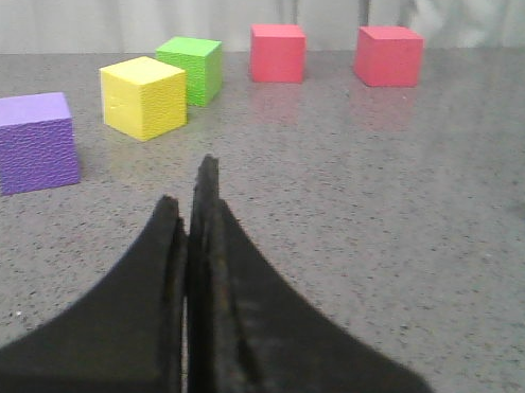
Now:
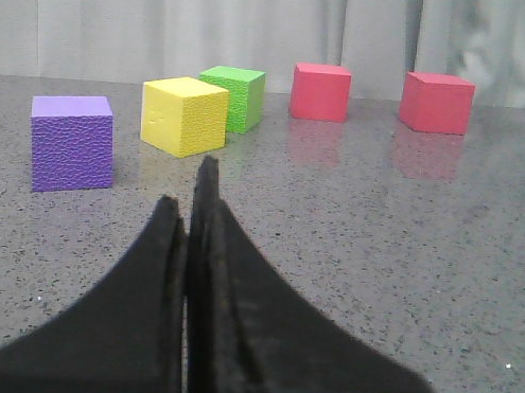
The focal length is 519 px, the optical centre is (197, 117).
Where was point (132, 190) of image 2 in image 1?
[98, 184]
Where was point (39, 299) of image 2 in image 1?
[19, 314]
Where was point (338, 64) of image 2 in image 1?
[294, 17]
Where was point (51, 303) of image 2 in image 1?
[30, 317]
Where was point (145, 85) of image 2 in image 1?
[102, 71]
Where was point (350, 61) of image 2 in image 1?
[306, 13]
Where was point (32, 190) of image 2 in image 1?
[1, 194]
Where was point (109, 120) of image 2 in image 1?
[68, 122]
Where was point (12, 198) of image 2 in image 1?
out of view
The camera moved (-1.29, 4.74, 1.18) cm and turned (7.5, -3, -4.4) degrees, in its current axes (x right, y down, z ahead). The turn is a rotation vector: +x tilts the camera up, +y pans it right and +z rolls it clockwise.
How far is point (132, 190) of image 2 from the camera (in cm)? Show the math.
In image 1: (98, 184)
Lens distortion: small
Without the rotation = (98, 184) rotated by (-7.5, 3, 4.4) degrees = (116, 247)
Disparity in y = 247 − 190 = 57 px
Pixels from centre = 247 − 117 = 130 px
Depth = (focal length × move down − pixels from centre × move ahead) / disparity = (519 × 4.74 − 130 × 1.18) / 57 = (2460.06 − 153.4) / 57 = 2306.66 / 57 = 40.5 cm
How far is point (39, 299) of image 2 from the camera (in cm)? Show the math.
In image 1: (19, 314)
Lens distortion: small
Without the rotation = (19, 314) rotated by (-7.5, 3, 4.4) degrees = (22, 378)
Disparity in y = 378 − 299 = 79 px
Pixels from centre = 378 − 117 = 261 px
Depth = (focal length × move down − pixels from centre × move ahead) / disparity = (519 × 4.74 − 261 × 1.18) / 79 = (2460.06 − 307.98) / 79 = 2152.08 / 79 = 27.2 cm
